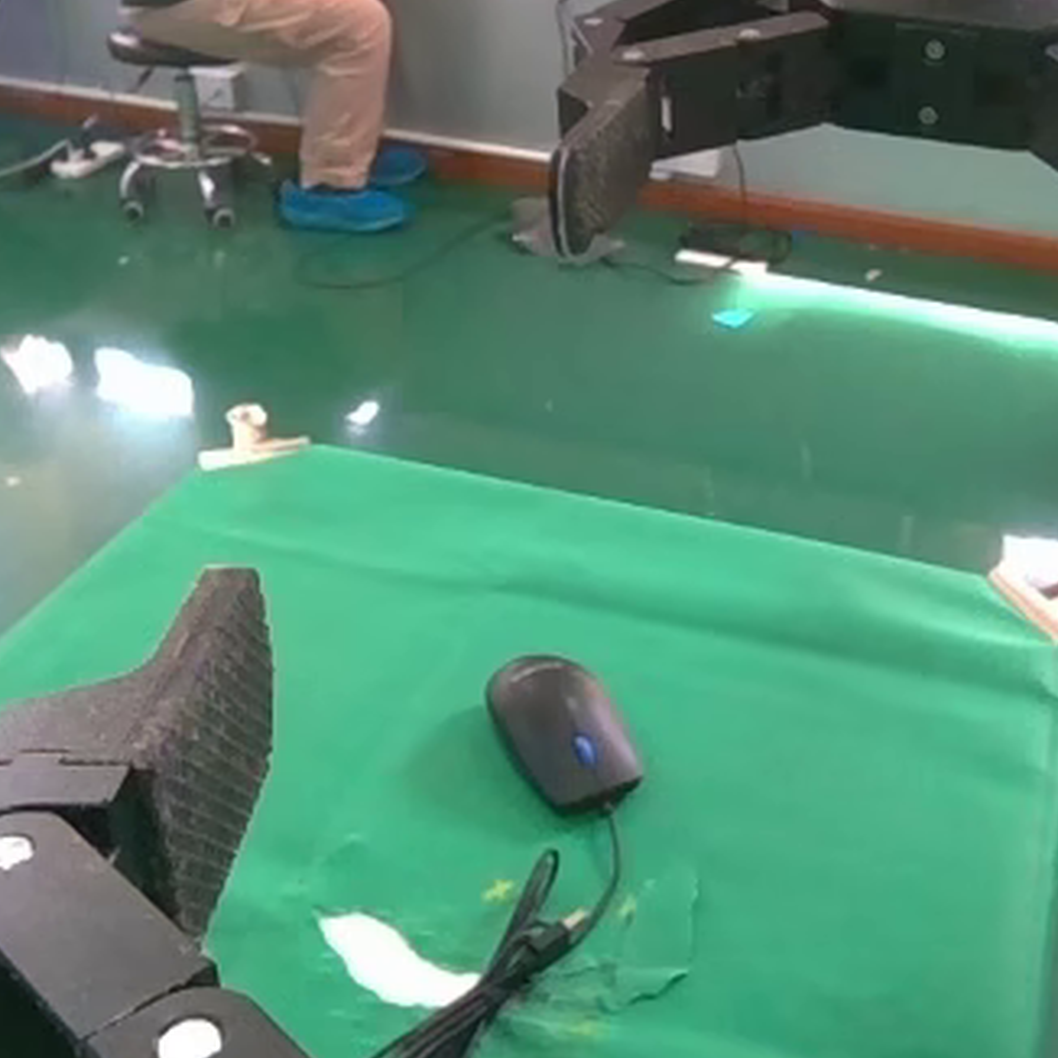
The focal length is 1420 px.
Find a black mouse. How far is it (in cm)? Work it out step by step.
Position in the image: (566, 728)
Opposite edges: (510, 761), (615, 703)
Size in pixels = sqrt((615 - 510)^2 + (761 - 703)^2) = 120 px
Real size ≈ 6.3 cm
Distance from the camera = focal length * real size / size in pixels = 1420 * 6.3 / 120 = 74.5 cm
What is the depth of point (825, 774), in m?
0.75
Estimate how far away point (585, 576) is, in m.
0.89
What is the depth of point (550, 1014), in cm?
61.3
